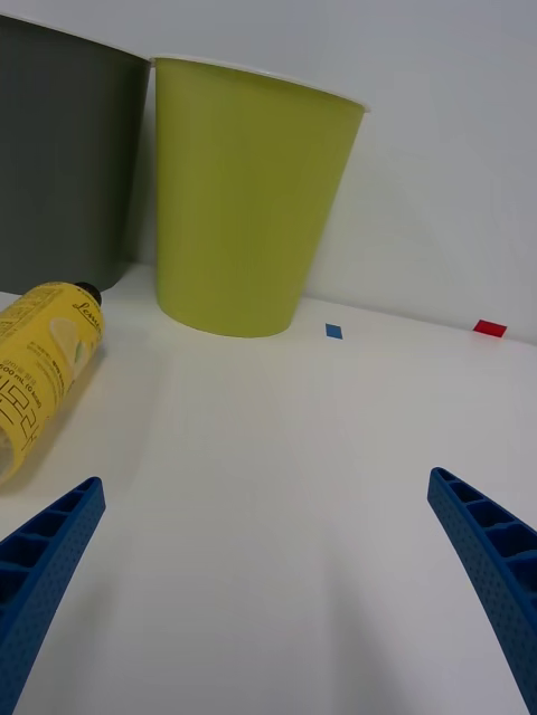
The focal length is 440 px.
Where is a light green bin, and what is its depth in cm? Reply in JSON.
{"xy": [245, 190], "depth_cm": 37.2}
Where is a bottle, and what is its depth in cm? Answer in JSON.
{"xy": [41, 343], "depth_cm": 25.4}
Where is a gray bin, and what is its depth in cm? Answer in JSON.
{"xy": [69, 130], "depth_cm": 37.2}
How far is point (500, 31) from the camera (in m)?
0.462
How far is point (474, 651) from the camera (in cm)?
20.2
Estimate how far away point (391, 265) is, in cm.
58.7
